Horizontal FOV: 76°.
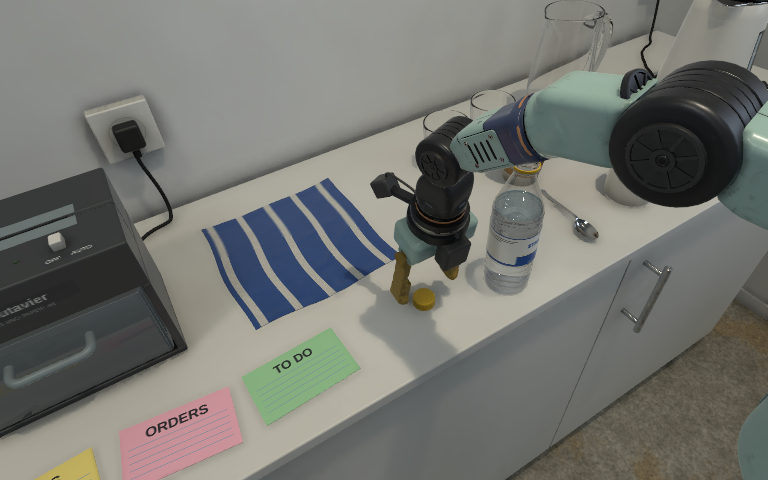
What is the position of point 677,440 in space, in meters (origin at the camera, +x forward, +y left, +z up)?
(1.336, -0.794, -0.543)

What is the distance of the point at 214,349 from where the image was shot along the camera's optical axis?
644mm

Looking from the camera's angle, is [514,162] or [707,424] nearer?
[514,162]

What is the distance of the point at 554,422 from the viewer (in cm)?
113.9

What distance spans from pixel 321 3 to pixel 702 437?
1.437m

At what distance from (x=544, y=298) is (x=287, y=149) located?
1.743 ft

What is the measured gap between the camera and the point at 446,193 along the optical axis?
0.474 metres

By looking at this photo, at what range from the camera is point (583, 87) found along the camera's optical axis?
329mm

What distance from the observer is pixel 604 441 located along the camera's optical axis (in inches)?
52.93

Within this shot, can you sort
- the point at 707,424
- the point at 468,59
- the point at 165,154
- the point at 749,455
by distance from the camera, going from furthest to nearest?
1. the point at 707,424
2. the point at 468,59
3. the point at 165,154
4. the point at 749,455

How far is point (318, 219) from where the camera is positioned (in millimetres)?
815

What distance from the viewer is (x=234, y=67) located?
78.1cm

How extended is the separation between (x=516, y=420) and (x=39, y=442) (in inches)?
30.67

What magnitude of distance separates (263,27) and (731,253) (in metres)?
1.059

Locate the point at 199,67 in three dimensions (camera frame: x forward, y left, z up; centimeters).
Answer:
(75.3, 28.1, 26.3)

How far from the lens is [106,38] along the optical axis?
2.191 ft

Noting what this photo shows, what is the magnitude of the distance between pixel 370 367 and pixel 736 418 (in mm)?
1296

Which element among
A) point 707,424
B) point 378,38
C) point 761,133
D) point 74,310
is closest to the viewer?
point 761,133

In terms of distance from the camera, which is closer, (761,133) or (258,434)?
(761,133)

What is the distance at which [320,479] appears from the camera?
655 millimetres

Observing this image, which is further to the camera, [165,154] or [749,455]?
[165,154]

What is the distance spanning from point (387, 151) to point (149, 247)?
45.1 cm

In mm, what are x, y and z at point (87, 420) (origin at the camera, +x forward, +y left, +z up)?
(581, 349, -213)
